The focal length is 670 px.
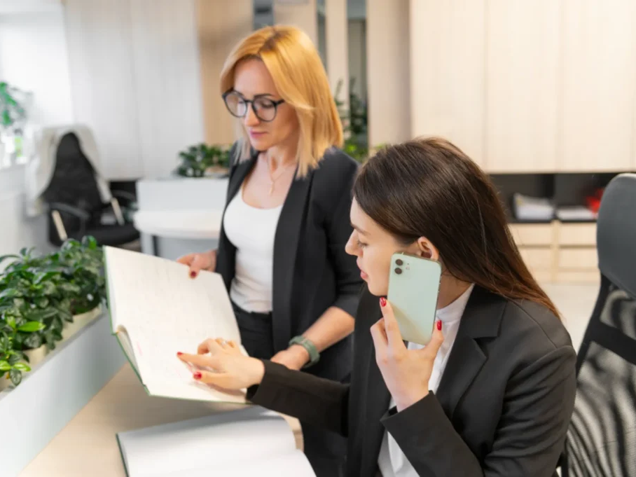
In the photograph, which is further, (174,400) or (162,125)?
(162,125)

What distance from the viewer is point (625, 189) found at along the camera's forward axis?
43.8 inches

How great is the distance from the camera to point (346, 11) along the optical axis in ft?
17.4

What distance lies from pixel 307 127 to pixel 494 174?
388 centimetres

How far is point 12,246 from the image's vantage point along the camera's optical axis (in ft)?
9.68

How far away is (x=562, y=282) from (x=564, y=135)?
3.51 ft

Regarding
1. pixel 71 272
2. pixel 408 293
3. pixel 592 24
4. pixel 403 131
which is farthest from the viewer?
pixel 403 131

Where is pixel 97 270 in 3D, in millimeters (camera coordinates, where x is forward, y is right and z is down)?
(1491, -489, 71)

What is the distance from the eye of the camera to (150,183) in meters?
3.66

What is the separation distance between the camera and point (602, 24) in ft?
15.1

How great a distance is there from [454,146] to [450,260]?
195mm

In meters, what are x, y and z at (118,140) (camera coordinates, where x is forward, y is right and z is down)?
(5.62, -1.67, -0.82)

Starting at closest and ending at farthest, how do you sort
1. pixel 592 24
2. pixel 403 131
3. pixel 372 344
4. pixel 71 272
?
pixel 372 344, pixel 71 272, pixel 592 24, pixel 403 131

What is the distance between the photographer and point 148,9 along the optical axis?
5.43 m

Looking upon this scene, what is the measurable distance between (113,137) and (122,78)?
19.2 inches

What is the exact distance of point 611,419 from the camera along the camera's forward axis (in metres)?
1.16

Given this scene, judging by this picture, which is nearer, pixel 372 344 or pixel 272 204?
pixel 372 344

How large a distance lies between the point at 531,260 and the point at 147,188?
2793 millimetres

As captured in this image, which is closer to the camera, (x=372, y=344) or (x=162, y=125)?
(x=372, y=344)

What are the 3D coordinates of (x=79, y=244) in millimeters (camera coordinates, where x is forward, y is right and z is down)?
(1549, -549, 14)

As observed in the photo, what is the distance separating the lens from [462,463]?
36.1 inches

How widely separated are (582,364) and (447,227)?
520 mm

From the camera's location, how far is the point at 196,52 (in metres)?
5.50
